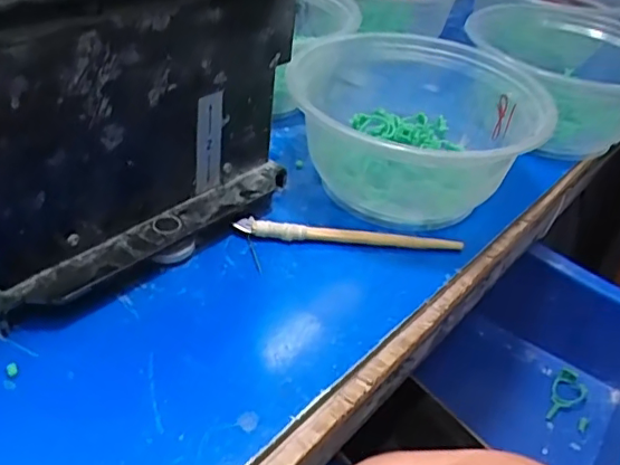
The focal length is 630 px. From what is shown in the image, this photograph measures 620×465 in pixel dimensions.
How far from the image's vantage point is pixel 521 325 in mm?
452

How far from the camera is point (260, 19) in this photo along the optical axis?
26.8 centimetres

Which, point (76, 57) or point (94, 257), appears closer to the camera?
point (76, 57)

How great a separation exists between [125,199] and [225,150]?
0.058m

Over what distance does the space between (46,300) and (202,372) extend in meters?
0.067

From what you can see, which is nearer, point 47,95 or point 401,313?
point 47,95

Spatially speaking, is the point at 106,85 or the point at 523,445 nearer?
the point at 106,85

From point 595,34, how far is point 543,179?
130mm

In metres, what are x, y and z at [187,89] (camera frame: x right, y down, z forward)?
(-0.051, -0.059, 0.259)

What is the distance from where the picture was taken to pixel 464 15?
0.557 meters

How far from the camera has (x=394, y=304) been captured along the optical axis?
0.283 m

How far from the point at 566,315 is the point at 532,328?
2.7cm

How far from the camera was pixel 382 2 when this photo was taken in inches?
17.57

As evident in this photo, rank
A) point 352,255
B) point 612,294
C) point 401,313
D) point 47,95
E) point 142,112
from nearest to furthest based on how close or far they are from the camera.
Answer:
point 47,95 → point 142,112 → point 401,313 → point 352,255 → point 612,294

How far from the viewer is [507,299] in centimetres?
44.6

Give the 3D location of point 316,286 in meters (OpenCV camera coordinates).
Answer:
(0.003, 0.025, 0.287)

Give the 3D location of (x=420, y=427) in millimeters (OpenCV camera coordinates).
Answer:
(70, 123, 395)

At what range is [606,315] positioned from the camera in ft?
1.363

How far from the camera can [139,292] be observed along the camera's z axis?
27.3 centimetres

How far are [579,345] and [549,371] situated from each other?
28 millimetres

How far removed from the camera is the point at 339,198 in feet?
1.089

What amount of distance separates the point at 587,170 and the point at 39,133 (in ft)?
1.134

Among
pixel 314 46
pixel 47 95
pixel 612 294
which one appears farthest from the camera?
pixel 612 294
